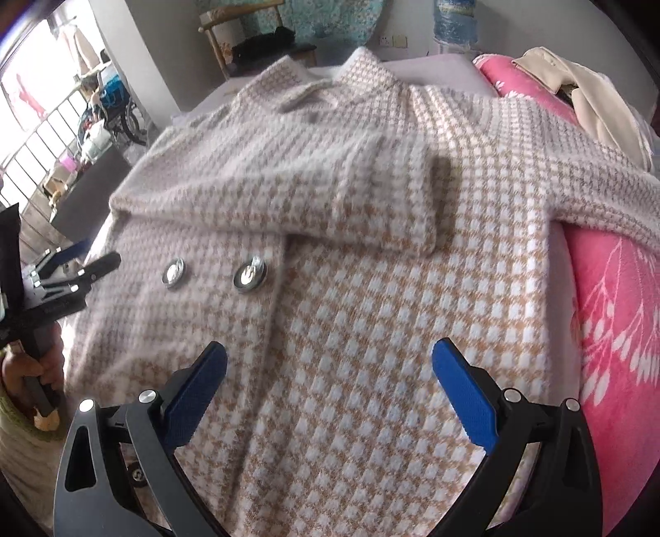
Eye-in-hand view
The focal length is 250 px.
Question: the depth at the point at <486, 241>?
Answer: About 13 cm.

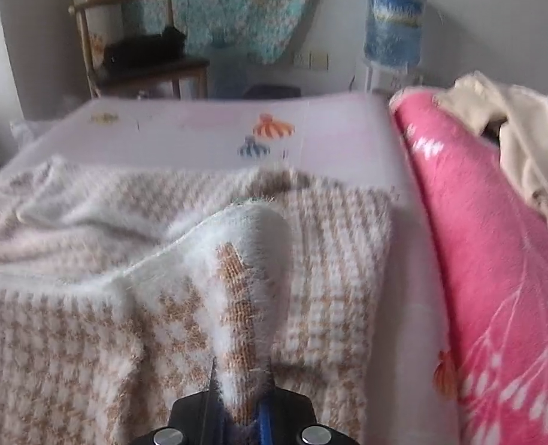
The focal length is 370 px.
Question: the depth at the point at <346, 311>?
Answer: About 22 cm.

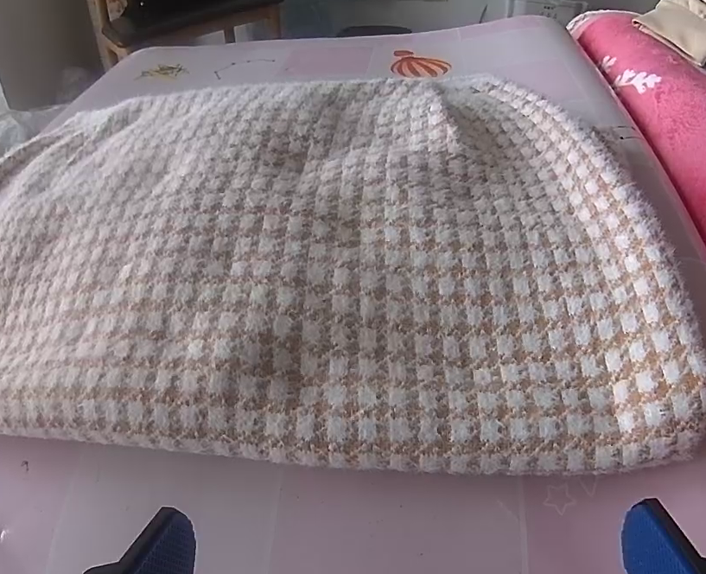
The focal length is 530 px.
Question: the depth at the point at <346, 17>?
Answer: About 162 cm.

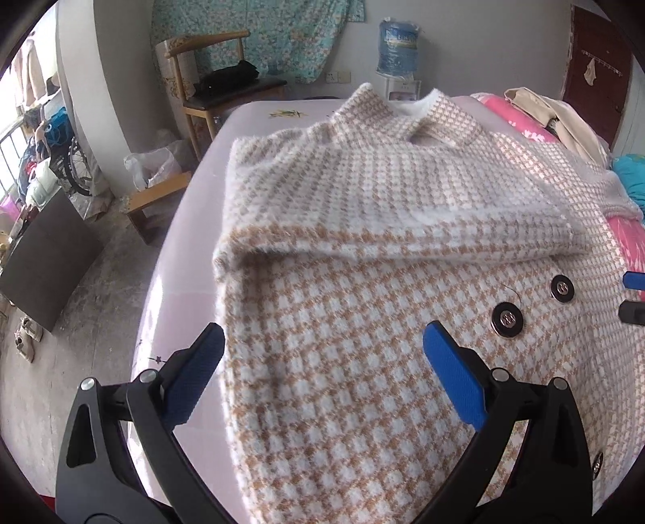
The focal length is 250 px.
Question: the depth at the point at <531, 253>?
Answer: About 14 cm.

